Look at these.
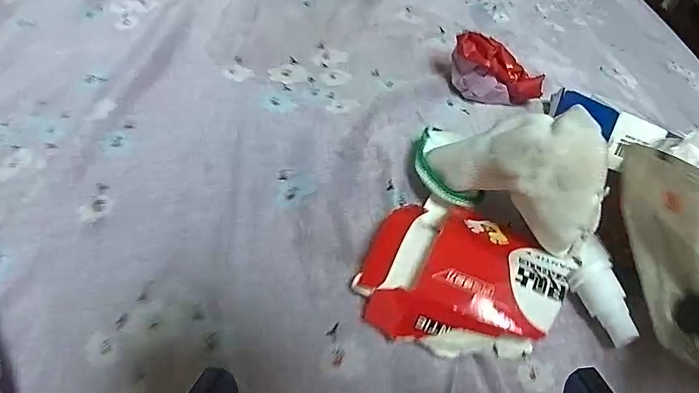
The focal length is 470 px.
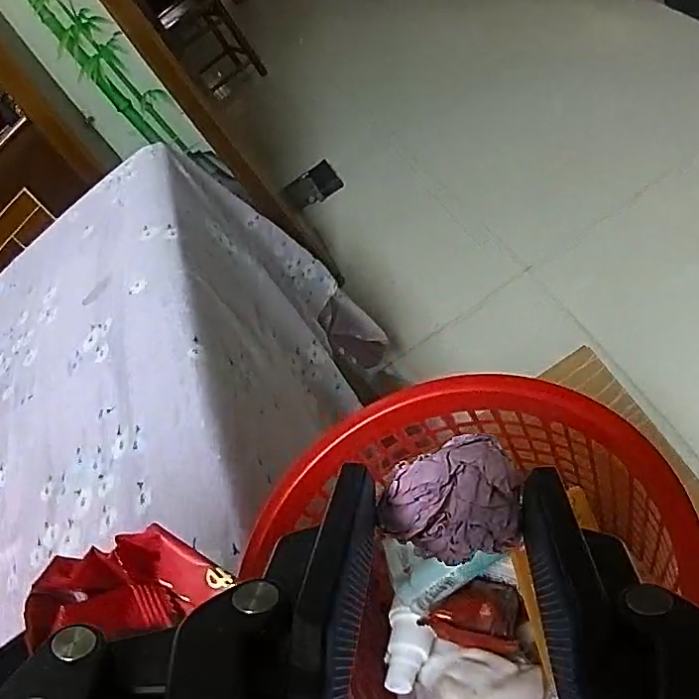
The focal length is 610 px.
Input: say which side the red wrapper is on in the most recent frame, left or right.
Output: Left
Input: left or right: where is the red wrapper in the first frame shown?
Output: Right
